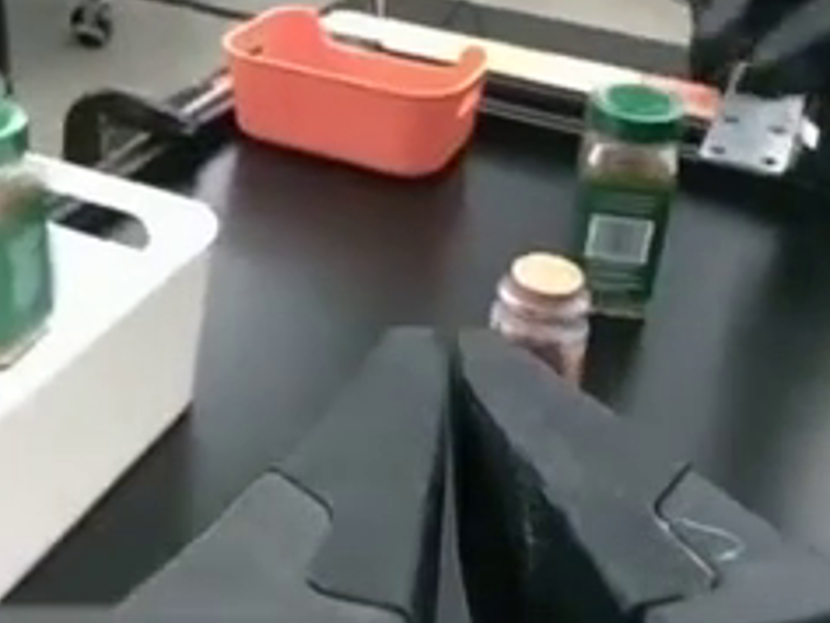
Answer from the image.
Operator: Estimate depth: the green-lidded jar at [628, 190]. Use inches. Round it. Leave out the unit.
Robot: 21
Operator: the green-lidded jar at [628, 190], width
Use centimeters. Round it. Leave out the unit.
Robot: 4
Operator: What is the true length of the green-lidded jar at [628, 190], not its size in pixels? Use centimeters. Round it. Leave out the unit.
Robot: 11
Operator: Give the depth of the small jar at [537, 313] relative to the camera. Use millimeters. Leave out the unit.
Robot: 467
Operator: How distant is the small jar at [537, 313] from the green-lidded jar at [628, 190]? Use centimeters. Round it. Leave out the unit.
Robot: 9
